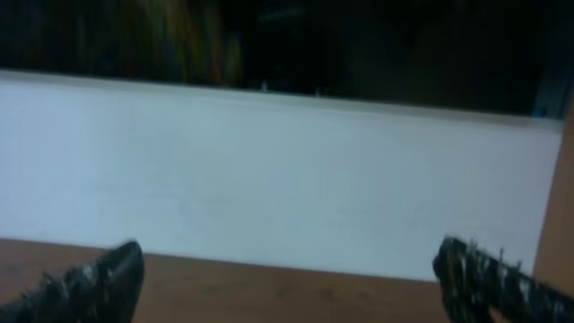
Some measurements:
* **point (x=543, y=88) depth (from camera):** 55.8 centimetres
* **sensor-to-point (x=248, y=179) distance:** 62.1 centimetres
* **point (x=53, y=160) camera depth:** 62.6 centimetres
